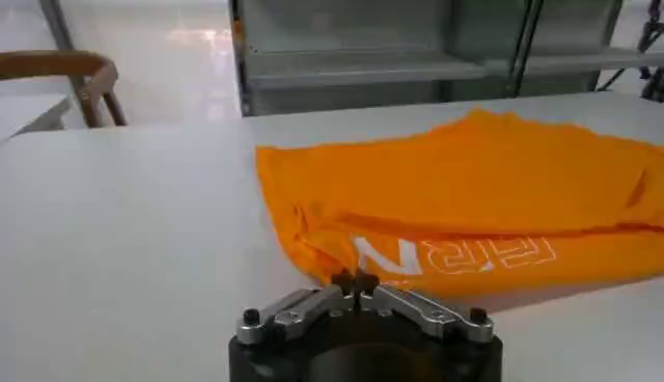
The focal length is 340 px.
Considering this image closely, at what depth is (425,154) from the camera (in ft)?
1.47

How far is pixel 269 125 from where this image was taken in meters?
0.57

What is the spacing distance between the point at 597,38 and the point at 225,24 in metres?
1.86

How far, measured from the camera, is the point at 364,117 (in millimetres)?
601

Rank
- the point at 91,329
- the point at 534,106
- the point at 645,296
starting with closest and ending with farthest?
1. the point at 91,329
2. the point at 645,296
3. the point at 534,106

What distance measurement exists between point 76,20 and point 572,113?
1.75 meters

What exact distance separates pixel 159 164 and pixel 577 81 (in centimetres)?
215.0

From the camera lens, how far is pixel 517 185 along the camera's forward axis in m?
0.38

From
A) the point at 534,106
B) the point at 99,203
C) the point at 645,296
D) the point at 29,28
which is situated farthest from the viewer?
the point at 29,28

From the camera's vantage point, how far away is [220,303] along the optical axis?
252mm

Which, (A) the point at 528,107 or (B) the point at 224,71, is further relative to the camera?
(B) the point at 224,71

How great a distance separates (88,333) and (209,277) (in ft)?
0.28

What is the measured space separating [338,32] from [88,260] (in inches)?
54.27

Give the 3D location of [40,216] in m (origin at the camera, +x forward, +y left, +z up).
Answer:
(0.342, 0.294, -0.021)

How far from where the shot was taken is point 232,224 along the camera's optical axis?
1.098 ft

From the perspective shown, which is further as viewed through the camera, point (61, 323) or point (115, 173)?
point (115, 173)

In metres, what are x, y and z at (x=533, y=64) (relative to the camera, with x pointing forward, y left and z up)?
(1.359, -0.803, 0.522)

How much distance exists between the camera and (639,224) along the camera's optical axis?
318 mm

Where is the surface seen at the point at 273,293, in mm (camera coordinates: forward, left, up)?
(262, 46, -75)

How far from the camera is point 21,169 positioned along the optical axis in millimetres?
424

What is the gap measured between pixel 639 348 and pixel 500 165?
0.24 meters

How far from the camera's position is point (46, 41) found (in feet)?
4.57

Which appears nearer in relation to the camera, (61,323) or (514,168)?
(61,323)
